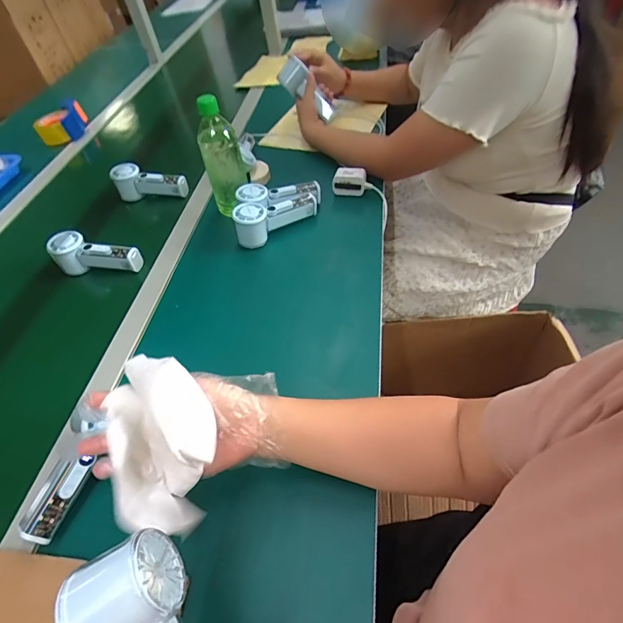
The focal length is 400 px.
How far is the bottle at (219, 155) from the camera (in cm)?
69.7
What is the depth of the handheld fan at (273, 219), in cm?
69.7
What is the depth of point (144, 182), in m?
0.798
